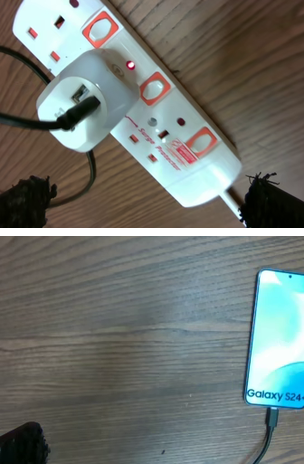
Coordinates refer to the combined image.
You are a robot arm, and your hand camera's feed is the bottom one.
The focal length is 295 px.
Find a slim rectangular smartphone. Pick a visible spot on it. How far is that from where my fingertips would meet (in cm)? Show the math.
Where the fingertips would meet: at (186, 439), depth ≈ 9.5 cm
Slim rectangular smartphone: at (283, 339), depth ≈ 34.1 cm
Forward = object depth − fingertip depth = 34.1 − 9.5 = 24.6 cm
Right of the fingertips ≈ 11.0 cm
Down from the fingertips ≈ -2.9 cm
Straight-line distance = √(forward² + right² + down²) = √(24.6² + 11.0² + (-2.9)²) = 27.1 cm
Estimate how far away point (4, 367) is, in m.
0.32
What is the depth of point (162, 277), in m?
0.33
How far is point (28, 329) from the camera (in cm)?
32.1
